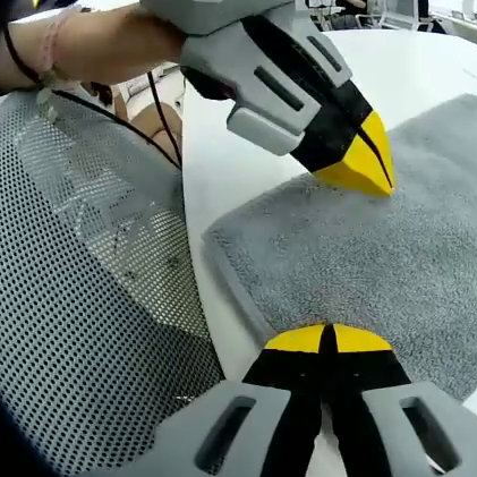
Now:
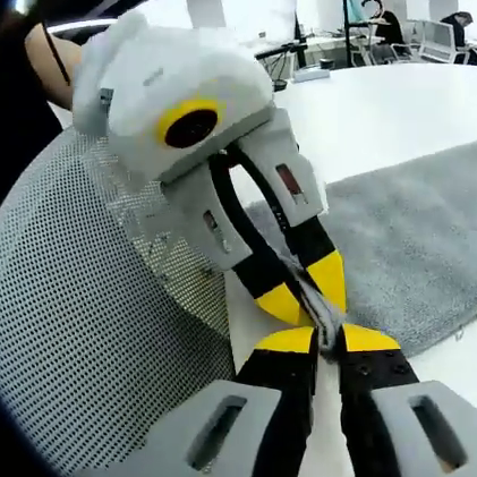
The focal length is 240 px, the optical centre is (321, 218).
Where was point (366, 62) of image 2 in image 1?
[327, 31]
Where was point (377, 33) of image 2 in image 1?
[338, 3]
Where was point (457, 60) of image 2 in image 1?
[420, 30]
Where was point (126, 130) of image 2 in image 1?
moved
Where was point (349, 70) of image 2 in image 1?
hidden
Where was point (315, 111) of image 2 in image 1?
hidden
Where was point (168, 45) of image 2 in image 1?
out of view
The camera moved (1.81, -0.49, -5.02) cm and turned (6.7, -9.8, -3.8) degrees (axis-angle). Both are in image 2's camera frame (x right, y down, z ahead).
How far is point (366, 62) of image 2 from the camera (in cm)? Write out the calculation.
Same point in image 1: (327, 31)
Lens distortion: too large to triangulate
Depth ≈ 196.9 cm
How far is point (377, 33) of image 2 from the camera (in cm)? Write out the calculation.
Same point in image 1: (338, 3)
Lens distortion: too large to triangulate
Depth ≈ 197.2 cm
